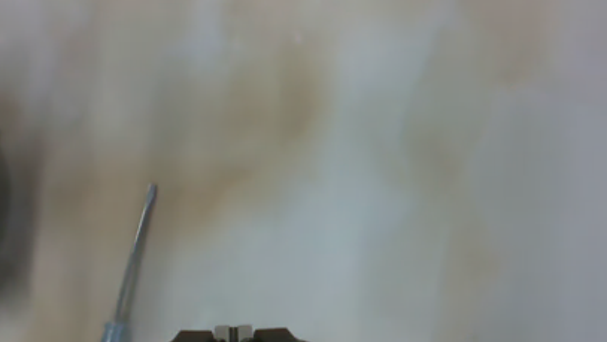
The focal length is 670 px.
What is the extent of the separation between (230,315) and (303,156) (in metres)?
0.089

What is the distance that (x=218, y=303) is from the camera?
341mm

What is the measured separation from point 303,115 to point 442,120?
0.071 meters

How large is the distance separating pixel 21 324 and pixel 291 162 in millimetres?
159

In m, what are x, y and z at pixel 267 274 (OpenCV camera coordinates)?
(-0.018, 0.052, 0.343)

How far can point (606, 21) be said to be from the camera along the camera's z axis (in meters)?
0.360

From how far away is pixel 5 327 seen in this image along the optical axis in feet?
1.087

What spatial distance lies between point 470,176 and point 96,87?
7.76 inches

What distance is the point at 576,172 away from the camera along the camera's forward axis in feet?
1.170

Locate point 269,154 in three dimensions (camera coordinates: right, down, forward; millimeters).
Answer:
(-18, -8, 345)

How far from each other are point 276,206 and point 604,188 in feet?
0.545

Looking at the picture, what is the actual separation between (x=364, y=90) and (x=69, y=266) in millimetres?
176

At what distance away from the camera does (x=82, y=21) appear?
1.113 feet

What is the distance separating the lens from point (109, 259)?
0.337 m

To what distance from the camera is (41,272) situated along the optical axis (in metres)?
0.334

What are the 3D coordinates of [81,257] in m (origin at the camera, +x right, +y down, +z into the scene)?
(-0.113, 0.044, 0.336)

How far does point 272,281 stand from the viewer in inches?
13.51

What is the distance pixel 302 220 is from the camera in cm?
34.5
